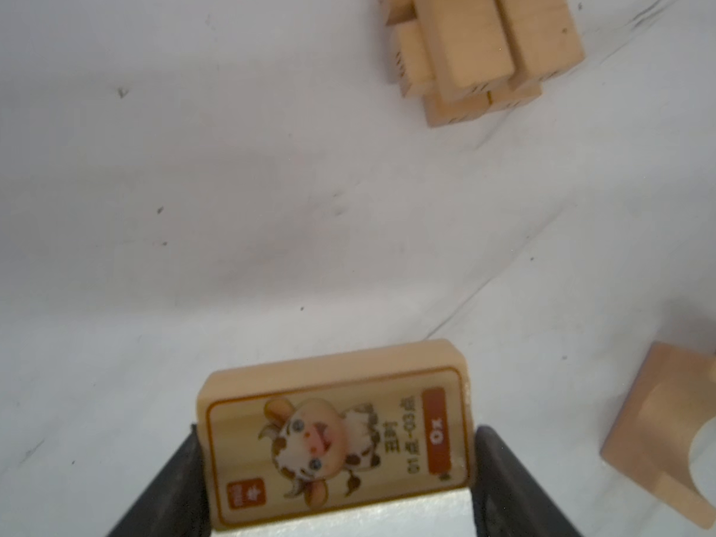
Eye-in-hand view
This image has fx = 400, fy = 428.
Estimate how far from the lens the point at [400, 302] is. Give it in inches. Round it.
7
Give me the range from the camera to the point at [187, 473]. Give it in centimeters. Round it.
8
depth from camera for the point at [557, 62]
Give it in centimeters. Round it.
14
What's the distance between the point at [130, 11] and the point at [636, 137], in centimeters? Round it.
25
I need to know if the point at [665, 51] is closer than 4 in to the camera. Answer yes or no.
no
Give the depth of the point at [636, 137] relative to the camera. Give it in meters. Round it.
0.20
